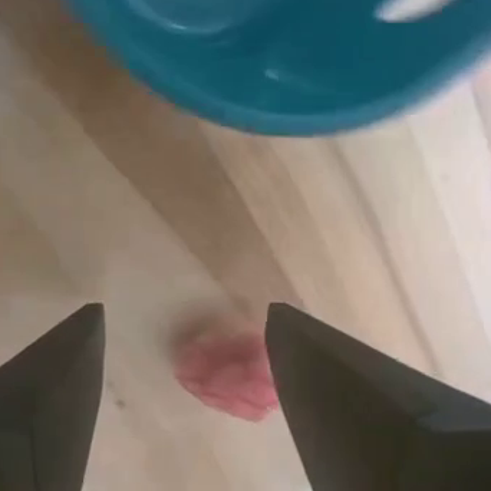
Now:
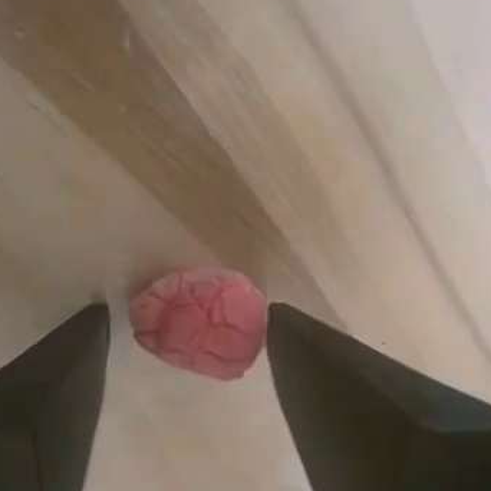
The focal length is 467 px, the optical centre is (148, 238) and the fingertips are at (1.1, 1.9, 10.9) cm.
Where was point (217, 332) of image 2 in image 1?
[251, 383]
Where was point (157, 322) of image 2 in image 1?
[202, 371]
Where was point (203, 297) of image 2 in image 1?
[240, 355]
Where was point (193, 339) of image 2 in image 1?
[231, 387]
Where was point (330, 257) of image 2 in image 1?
[334, 318]
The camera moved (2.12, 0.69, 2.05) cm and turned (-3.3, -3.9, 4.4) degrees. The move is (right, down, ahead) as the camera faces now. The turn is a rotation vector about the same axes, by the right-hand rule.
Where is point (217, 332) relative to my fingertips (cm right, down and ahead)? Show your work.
Match in image 1: (251, 383)
Lens distortion: small
With the camera's turn undone = (251, 383) rotated by (3.3, 3.9, -4.4) degrees = (293, 347)
Shift in x = 293 - 217 = 76 px
Pixels from centre = 293 - 148 = 145 px
Depth = (focal length * move right - pixels from centre * move ahead) / shift = (467 * 2.12 - 145 * 2.05) / 76 = (990.04 - 297.25) / 76 = 692.79 / 76 = 9.1 cm
Right of the camera = (x - centre x) * depth / focal length = (217 - 148) * 9.1 / 467 = 1.3 cm
Down from the camera = (y - centre y) * depth / focal length = (332 - 238) * 9.1 / 467 = 1.8 cm
Offset = (right, down, depth) - fingertips = (1.3, 1.8, 9.1) - (1.1, 1.9, 10.9) = (0.2, -0.1, -1.8) cm
Would closing now pinch that exact spot? yes
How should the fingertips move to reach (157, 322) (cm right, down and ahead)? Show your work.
Match in image 1: (202, 371)
Lens distortion: small
With the camera's turn undone = (202, 371) rotated by (3.3, 3.9, -4.4) degrees = (243, 338)
Shift in x = 243 - 157 = 86 px
Pixels from centre = 243 - 148 = 95 px
Depth = (focal length * move right - pixels from centre * move ahead) / shift = (467 * 2.12 - 95 * 2.05) / 86 = (990.04 - 194.75) / 86 = 795.29 / 86 = 9.2 cm
Right of the camera = (x - centre x) * depth / focal length = (157 - 148) * 9.2 / 467 = 0.2 cm
Down from the camera = (y - centre y) * depth / focal length = (322 - 238) * 9.2 / 467 = 1.7 cm
Offset = (right, down, depth) - fingertips = (0.2, 1.7, 9.2) - (1.1, 1.9, 10.9) = (-0.9, -0.2, -1.7) cm
Would closing now pinch that exact spot? yes
